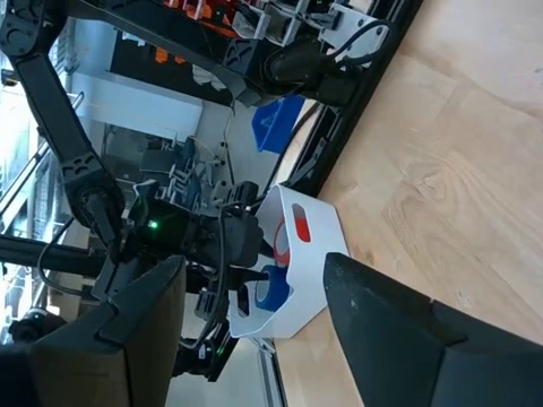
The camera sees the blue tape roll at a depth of 0.511 metres.
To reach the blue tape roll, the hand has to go right.
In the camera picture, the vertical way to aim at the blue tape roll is down.
